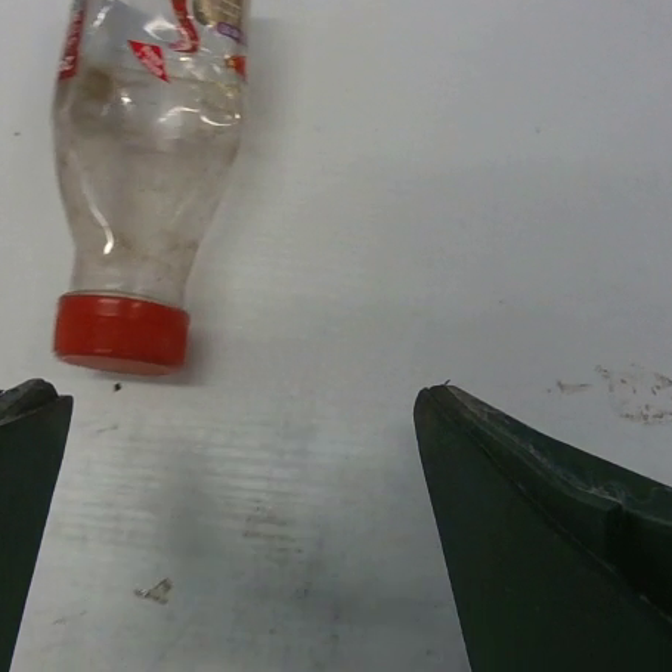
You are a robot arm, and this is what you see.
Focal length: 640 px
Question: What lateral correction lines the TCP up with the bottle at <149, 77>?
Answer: Left 1.1 in

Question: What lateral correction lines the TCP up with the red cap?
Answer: Left 1.4 in

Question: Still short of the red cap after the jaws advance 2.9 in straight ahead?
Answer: No

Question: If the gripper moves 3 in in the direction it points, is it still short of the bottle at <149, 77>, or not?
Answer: Yes

